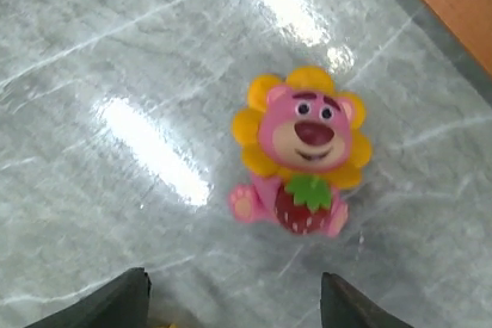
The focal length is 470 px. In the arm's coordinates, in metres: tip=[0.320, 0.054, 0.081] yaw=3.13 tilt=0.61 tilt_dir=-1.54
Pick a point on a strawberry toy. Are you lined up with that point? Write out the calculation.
Strawberry toy: at (303, 199)
Where the gripper would land if it went straight down: (246, 221)
Error right in the picture: about 0.023 m
Error up in the picture: about 0.022 m
Picture right, in the arm's axes = (cos(yaw), sin(yaw)) = (cos(3.13), sin(3.13)) = (-1.000, 0.012)
Picture up, in the arm's axes = (-sin(yaw), cos(yaw)) = (-0.012, -1.000)
Move = error right * picture right + error up * picture up = 0.023 * (-1.000, 0.012) + 0.022 * (-0.012, -1.000) = (-0.023, -0.022) m
New position = tip + move = (0.320, 0.054) + (-0.023, -0.022) = (0.297, 0.032) m
Length of the move = sqrt((-0.023)^2 + (-0.022)^2) = 0.032 m
Lined up (within 0.02 m)? 0.032 >= 0.02, so no
